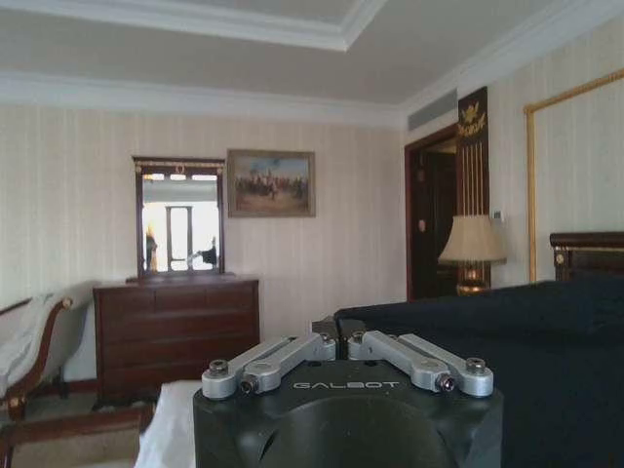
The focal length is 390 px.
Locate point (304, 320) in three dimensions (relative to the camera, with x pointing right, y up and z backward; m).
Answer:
(-0.082, -0.740, -3.498)

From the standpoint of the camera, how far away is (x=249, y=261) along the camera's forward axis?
3.370 meters

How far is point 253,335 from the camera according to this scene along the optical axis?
2927mm

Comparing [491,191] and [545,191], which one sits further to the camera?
[491,191]

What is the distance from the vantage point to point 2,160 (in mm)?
2838

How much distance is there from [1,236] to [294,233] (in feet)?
7.400

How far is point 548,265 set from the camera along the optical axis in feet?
7.355

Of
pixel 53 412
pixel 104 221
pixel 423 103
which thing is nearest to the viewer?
pixel 53 412

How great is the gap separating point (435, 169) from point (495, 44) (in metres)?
1.184

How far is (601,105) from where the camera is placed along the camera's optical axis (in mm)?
1942

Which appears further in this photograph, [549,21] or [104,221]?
[104,221]

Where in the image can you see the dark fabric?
[507, 370]

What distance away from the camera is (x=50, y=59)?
103.50 inches

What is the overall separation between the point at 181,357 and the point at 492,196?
8.160 feet

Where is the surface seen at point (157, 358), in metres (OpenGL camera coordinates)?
(-1.114, -0.851, -2.723)

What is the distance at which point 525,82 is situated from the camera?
2.386 m

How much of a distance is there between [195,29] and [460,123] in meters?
1.981

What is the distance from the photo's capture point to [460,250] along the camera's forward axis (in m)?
2.463
